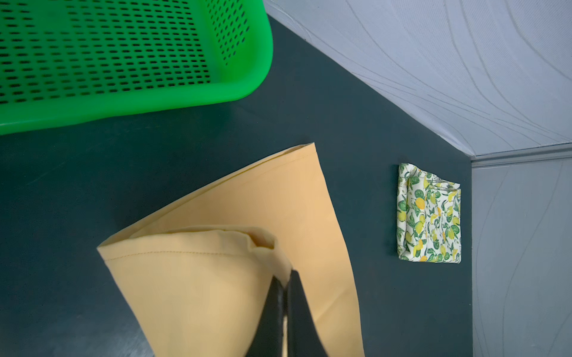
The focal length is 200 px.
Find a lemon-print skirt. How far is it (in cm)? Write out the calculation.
Pixel: (427, 196)
Edges: (428, 261), (429, 172)
Apparent size = sqrt((429 - 428)^2 + (261 - 172)^2) = 89 px
Physical size: about 18.1 cm
Distance = focal length * physical size / apparent size = 200 * 18.1 / 89 = 40.7 cm
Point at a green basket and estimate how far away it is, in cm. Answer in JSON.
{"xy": [96, 58], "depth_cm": 21.6}
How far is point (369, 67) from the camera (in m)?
0.39
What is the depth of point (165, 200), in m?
0.24
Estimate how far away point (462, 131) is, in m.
0.51
